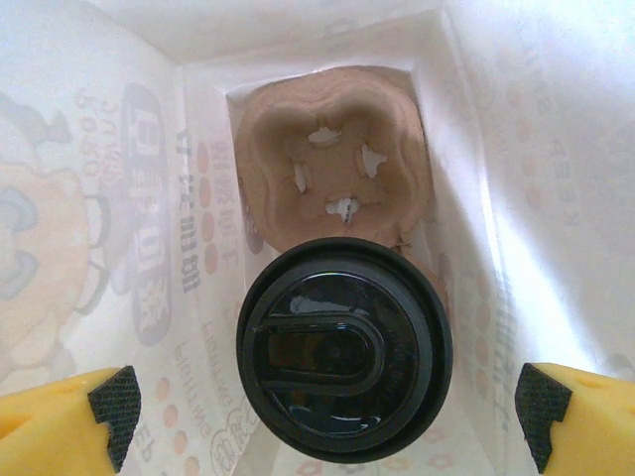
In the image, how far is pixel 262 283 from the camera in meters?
0.157

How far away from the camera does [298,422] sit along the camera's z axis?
147mm

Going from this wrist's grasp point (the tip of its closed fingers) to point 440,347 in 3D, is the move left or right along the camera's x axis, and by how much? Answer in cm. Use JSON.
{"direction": "right", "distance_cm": 4.3}

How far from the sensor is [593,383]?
76 mm

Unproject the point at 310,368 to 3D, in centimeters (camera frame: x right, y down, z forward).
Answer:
(-0.3, 4.7, 14.7)

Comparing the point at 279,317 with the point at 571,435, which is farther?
the point at 279,317

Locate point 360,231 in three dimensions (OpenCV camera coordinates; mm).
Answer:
(26, -6, 238)

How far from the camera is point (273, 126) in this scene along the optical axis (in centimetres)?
22.6

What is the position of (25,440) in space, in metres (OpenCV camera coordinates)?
(-0.046, 0.031, 0.061)

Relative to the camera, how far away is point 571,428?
0.074 metres

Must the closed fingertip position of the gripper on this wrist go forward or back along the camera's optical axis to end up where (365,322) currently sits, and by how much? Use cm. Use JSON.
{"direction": "forward", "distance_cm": 4.6}

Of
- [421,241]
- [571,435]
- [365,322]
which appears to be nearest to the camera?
[571,435]

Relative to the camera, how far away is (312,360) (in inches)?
5.78

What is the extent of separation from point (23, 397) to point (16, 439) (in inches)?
0.66

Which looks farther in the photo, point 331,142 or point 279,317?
point 331,142

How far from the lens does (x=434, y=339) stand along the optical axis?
0.470 feet

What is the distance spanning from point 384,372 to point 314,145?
0.152 metres

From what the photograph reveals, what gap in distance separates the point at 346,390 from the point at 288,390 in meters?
0.022

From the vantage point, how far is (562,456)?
0.077m

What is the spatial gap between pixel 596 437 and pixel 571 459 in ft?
0.033

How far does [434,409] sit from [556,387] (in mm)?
75

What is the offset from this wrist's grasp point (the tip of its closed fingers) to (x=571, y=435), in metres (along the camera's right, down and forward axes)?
(0.046, 0.002, -0.019)

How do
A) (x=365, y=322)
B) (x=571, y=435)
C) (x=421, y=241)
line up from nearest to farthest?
1. (x=571, y=435)
2. (x=365, y=322)
3. (x=421, y=241)

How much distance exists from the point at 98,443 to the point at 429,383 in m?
0.107

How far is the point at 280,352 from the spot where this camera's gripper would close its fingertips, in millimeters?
59

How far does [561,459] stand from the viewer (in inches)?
3.02

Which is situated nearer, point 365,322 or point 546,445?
point 546,445
